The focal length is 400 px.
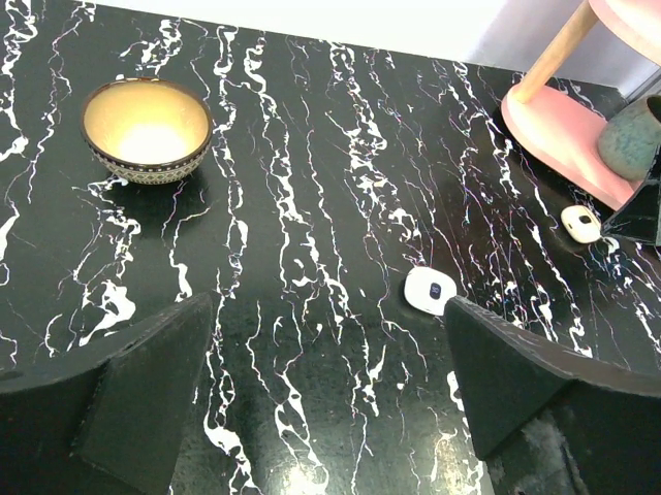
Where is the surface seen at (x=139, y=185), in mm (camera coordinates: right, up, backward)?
(-188, 65, -393)

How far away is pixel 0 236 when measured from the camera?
0.333m

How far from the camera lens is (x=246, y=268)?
1.248 feet

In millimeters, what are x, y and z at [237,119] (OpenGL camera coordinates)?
(-112, 156, -472)

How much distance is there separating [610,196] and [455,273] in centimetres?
29.1

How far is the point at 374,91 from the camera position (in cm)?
57.1

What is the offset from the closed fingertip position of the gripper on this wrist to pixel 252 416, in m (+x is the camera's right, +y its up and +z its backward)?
(-0.061, -0.112, -0.169)

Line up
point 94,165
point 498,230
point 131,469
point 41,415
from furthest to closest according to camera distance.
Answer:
point 498,230 → point 94,165 → point 131,469 → point 41,415

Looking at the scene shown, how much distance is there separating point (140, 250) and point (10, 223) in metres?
0.107

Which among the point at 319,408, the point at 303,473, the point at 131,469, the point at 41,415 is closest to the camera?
the point at 41,415

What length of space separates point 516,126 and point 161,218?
49.7 centimetres

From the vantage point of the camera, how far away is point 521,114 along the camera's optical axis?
591 millimetres

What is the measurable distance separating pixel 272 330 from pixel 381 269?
0.133 m

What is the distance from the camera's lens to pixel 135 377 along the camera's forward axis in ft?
0.300

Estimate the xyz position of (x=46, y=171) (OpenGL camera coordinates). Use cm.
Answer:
(-26.7, 7.5, -37.3)

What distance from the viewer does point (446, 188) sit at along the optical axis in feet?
1.677

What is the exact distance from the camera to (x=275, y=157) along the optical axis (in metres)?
0.459

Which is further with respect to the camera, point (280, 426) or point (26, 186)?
point (26, 186)

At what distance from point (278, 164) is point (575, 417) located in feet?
1.370

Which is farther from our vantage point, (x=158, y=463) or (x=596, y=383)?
(x=158, y=463)

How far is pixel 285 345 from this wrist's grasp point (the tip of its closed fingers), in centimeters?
21.8

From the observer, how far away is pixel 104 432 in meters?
0.080

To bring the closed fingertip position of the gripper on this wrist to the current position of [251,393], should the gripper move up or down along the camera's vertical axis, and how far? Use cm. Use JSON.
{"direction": "down", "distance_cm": 9.7}

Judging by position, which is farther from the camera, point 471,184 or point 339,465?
point 471,184

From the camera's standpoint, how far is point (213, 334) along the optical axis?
0.342m

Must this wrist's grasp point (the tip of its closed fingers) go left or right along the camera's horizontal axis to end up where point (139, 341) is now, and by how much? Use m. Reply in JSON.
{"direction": "left", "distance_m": 0.043}

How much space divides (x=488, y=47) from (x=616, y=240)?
37.0 cm
